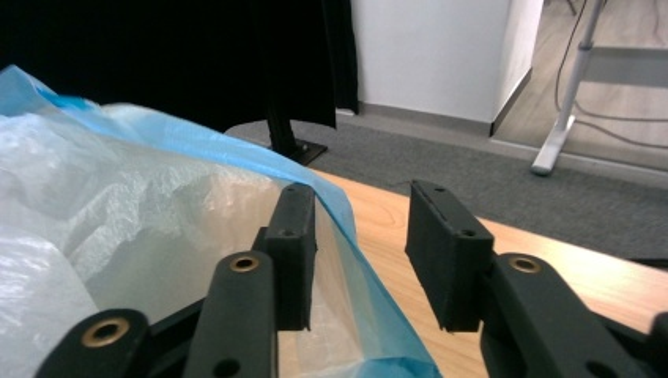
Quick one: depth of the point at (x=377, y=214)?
390 mm

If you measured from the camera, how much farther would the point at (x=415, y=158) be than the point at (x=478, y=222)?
1492 mm

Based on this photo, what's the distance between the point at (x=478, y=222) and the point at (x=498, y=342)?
25 mm

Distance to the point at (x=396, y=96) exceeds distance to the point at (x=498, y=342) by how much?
1716 mm

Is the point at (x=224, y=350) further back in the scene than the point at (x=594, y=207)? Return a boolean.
False

